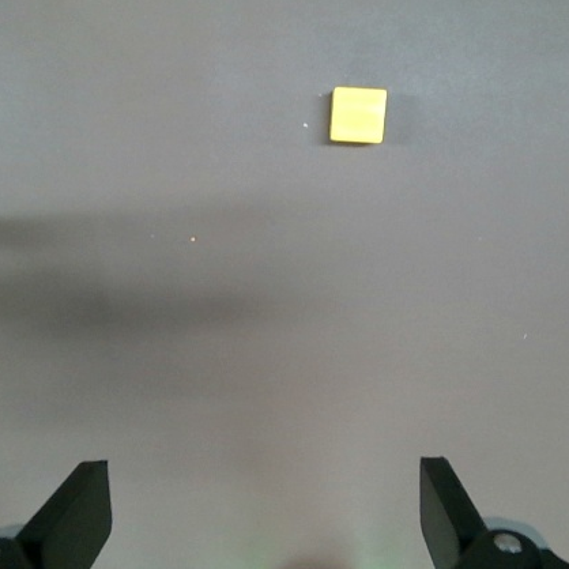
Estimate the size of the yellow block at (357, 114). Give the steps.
True size ≈ 5.0 cm
Opposite edges: (356, 141), (360, 87)
Apparent size = √((360 − 356)² + (141 − 87)²) = 54 px
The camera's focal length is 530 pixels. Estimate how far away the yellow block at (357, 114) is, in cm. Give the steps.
Depth = focal length × true size ÷ apparent size = 530 × 5.0 ÷ 54 = 49.1 cm
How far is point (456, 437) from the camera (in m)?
0.64
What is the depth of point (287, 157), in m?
0.55
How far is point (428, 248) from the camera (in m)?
0.57
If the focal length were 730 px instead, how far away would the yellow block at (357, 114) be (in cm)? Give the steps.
Depth = focal length × true size ÷ apparent size = 730 × 5.0 ÷ 54 = 67.6 cm
